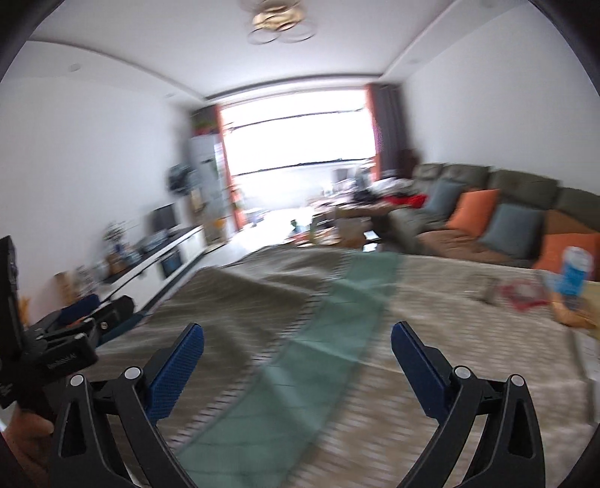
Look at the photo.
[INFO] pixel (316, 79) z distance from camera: 106.2 in
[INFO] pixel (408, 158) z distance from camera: 116.1 in
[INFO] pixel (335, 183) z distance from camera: 158.9 in
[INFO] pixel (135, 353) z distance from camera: 8.7 in
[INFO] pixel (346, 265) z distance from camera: 15.4 in
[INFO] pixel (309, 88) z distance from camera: 121.0 in
